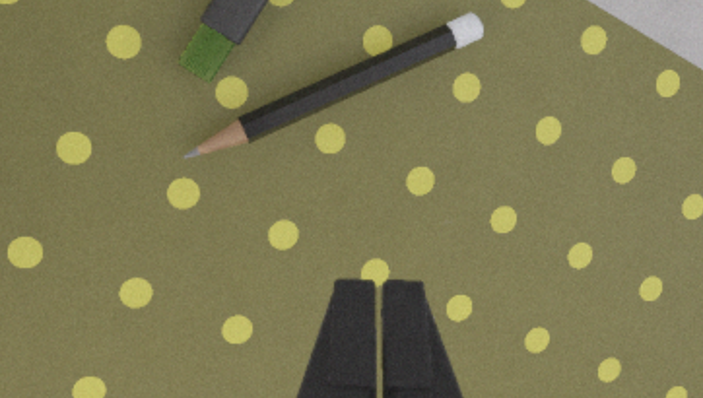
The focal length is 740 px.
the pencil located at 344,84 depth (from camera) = 0.243m
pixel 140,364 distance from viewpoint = 0.258m
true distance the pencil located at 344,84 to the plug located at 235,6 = 0.043m
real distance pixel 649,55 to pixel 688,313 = 0.110m
